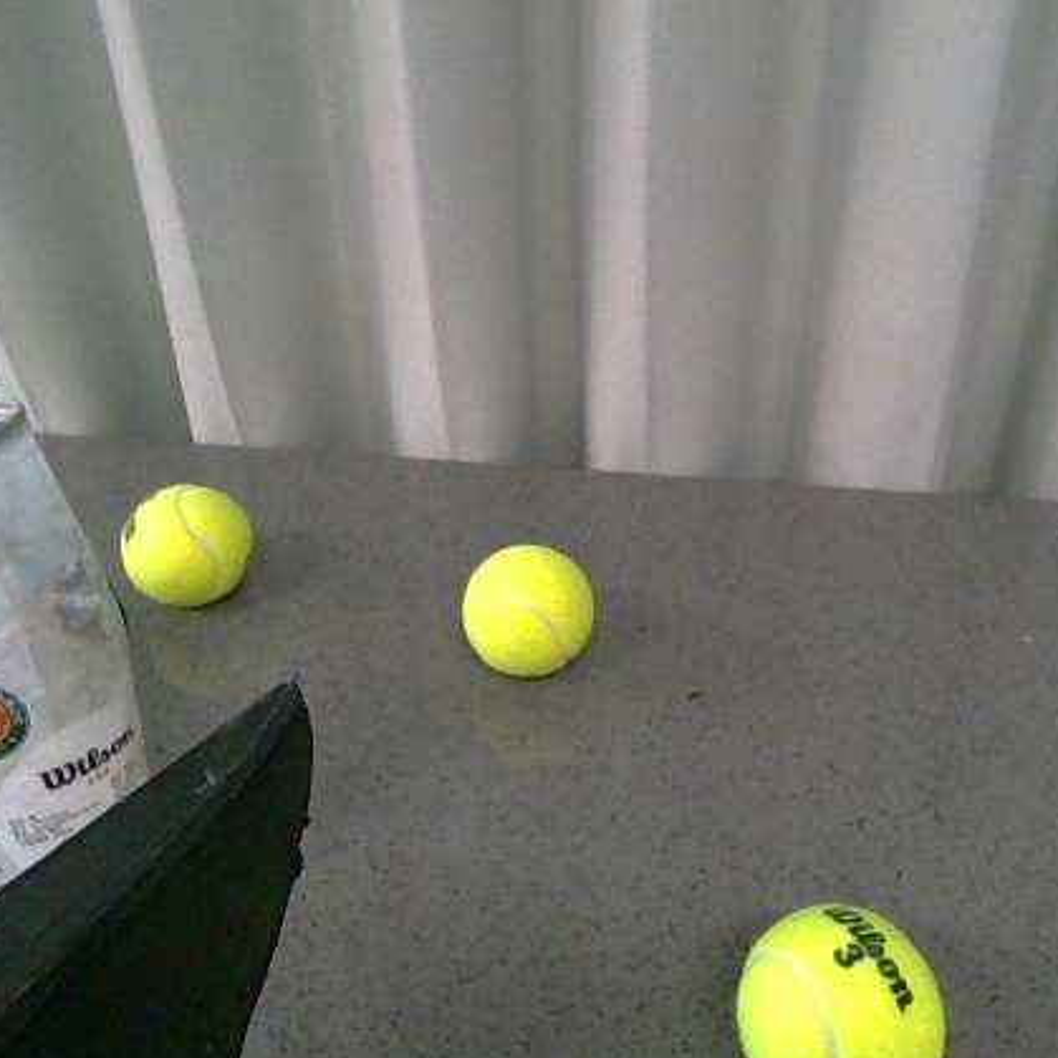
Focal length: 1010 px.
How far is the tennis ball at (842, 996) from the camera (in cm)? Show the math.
Physical size ≈ 6.4 cm
Endpoints: (736, 996), (940, 996)
Apparent size = 940 - 736 = 204 px
Depth = focal length * physical size / apparent size = 1010 * 6.4 / 204 = 31.7 cm
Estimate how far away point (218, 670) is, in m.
0.532
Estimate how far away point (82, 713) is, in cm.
32.1
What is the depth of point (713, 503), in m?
0.690
